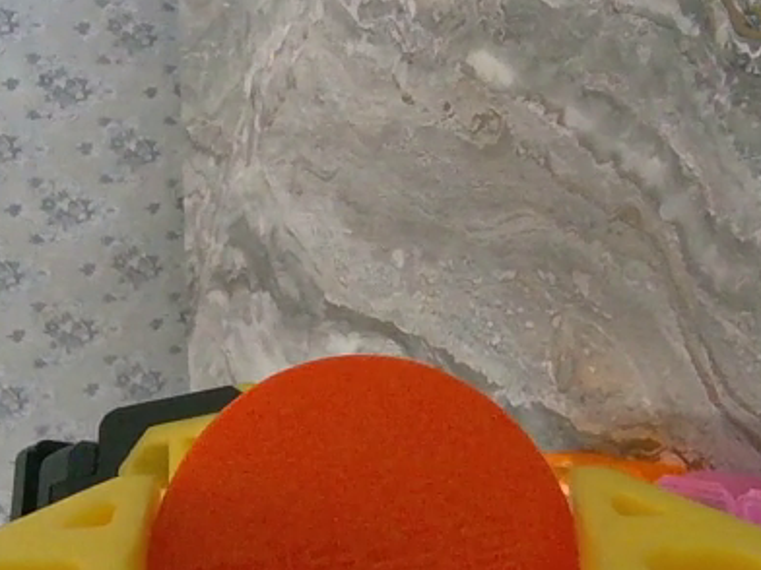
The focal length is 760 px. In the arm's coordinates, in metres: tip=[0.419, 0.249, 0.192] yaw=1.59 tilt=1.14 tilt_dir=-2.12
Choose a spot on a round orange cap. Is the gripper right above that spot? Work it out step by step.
Round orange cap: pixel (363, 530)
Where the gripper would land: right of the image
Gap right in the image: about 0.017 m, ignoring height (the point only appears left of the landing spot because of the viewpoint)
Gap up in the image: about 0.005 m
Image right, in the arm's axes = (cos(yaw), sin(yaw)) = (cos(1.59), sin(1.59)) = (-0.019, 1.000)
Image up, in the arm's axes = (-sin(yaw), cos(yaw)) = (-1.000, -0.019)
Move = gap right * image right + gap up * image up = 0.017 * (-0.019, 1.000) + 0.005 * (-1.000, -0.019) = (-0.005, 0.017) m
New position = tip + move = (0.419, 0.249) + (-0.005, 0.017) = (0.414, 0.266) m
Length of the move = sqrt((-0.005)^2 + 0.017^2) = 0.018 m
Lined up (within 0.02 m)? 0.018 < 0.02, so yes
